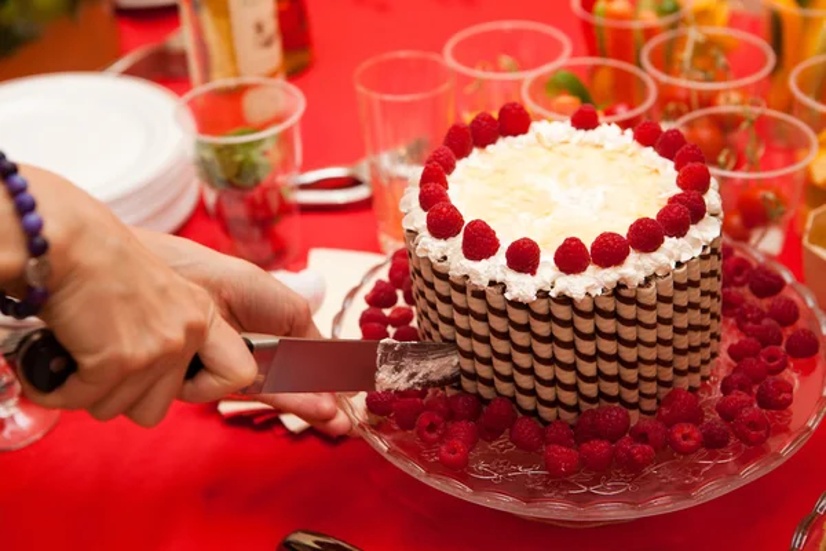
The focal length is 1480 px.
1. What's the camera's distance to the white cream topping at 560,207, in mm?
About 851 mm
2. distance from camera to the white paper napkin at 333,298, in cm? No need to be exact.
About 100 cm
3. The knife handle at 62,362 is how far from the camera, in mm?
About 716 mm
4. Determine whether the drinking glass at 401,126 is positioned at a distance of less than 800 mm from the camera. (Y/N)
N
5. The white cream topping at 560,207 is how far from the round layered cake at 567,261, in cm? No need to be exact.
About 7 cm
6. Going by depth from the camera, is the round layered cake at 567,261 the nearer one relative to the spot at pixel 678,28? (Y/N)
Y
